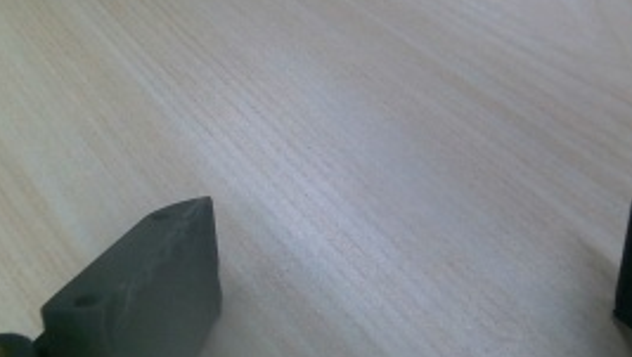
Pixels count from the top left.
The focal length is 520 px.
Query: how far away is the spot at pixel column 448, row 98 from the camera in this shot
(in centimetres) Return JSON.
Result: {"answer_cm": 12.6}
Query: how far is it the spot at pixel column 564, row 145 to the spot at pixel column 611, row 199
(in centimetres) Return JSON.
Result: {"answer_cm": 1.7}
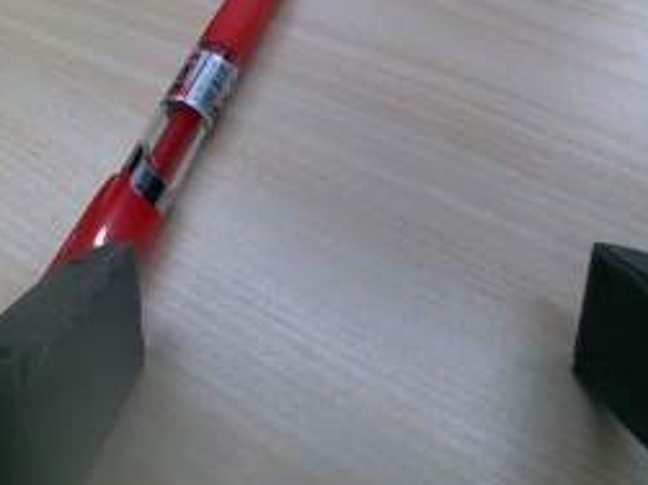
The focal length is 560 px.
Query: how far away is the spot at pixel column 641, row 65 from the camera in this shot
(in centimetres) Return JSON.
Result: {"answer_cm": 14.0}
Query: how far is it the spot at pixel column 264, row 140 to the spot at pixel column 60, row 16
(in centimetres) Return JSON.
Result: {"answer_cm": 6.9}
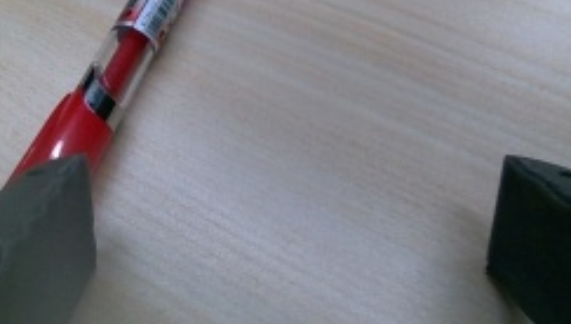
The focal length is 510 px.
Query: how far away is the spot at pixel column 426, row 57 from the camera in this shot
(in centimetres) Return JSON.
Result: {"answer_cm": 13.1}
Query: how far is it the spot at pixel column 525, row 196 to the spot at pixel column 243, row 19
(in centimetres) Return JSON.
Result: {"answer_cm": 8.2}
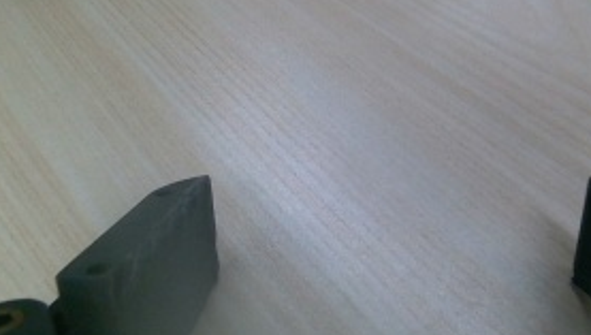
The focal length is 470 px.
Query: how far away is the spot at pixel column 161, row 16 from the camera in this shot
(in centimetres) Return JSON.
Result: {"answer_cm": 14.9}
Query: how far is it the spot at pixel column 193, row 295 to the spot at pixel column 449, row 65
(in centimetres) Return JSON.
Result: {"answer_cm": 9.1}
